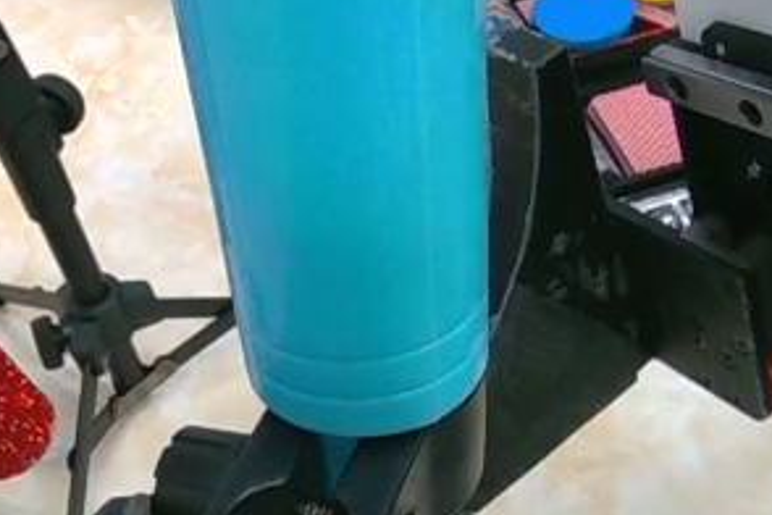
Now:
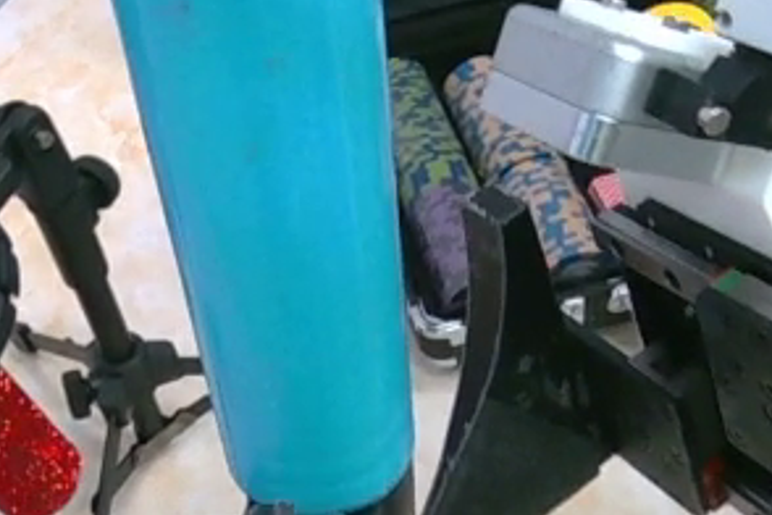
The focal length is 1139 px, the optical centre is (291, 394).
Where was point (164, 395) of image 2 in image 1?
[142, 341]
